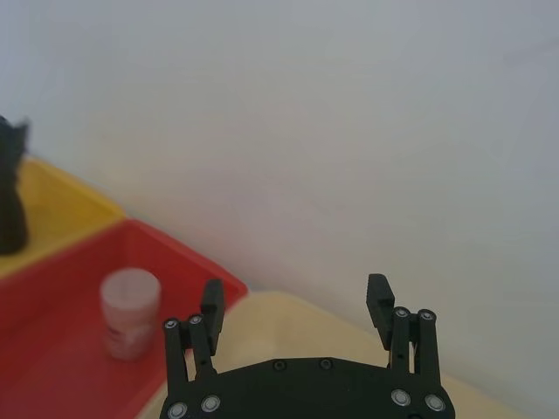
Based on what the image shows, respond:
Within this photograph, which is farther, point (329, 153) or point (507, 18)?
point (329, 153)

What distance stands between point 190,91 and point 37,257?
23.3 centimetres

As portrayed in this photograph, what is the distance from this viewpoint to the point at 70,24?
0.43 meters

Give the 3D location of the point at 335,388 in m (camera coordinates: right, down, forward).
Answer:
(0.017, 0.053, 0.102)

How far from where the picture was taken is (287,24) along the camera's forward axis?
1.054ft

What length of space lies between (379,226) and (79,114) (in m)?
0.44

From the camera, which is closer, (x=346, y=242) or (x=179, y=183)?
(x=346, y=242)

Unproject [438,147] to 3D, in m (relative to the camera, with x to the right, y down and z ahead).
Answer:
(0.142, -0.055, 0.307)

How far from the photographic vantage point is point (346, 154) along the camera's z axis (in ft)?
1.13

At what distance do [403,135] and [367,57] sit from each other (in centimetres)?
7.7

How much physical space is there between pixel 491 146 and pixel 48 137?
606 millimetres

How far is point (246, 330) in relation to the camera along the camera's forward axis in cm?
38.3

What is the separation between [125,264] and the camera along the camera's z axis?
1.417 ft

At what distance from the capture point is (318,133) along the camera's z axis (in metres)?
0.35

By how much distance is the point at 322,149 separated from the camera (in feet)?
1.16

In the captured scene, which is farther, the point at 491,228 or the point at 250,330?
the point at 250,330

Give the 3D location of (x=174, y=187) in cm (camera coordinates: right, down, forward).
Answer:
(-14.2, -2.9, 46.4)

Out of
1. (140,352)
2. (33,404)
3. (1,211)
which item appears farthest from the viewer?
(1,211)

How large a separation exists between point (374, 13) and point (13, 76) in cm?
54.4

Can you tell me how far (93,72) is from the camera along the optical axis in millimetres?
448

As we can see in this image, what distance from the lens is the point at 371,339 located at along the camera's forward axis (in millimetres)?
351

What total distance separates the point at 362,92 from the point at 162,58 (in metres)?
0.23

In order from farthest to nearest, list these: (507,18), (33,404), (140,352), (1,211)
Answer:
(1,211) → (140,352) → (33,404) → (507,18)
